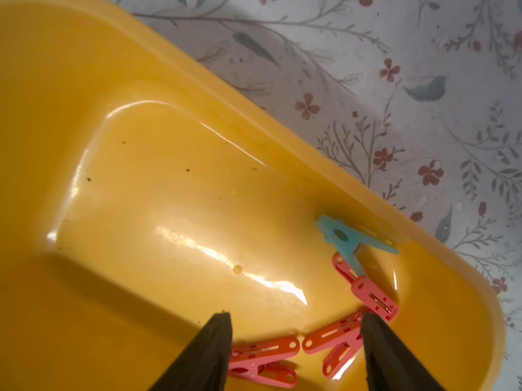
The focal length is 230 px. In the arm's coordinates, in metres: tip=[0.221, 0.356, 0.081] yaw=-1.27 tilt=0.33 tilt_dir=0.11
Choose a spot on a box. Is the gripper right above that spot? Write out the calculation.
Box: at (149, 211)
Where the gripper would land: (290, 265)
Offset right in the picture ≈ -0.088 m
Offset up in the picture ≈ 0.037 m
Picture right, in the arm's axes = (cos(yaw), sin(yaw)) = (cos(-1.27), sin(-1.27)) = (0.296, -0.955)
Picture up, in the arm's axes = (-sin(yaw), cos(yaw)) = (0.955, 0.296)
Move = offset right × picture right + offset up × picture up = -0.088 × (0.296, -0.955) + 0.037 × (0.955, 0.296) = (0.009, 0.095) m
Goal = tip + move = (0.221, 0.356) + (0.009, 0.095) = (0.230, 0.451) m
Length of the move = √(0.009² + 0.095²) = 0.095 m
Lined up (within 0.02 m)? 0.095 ≥ 0.02, so no
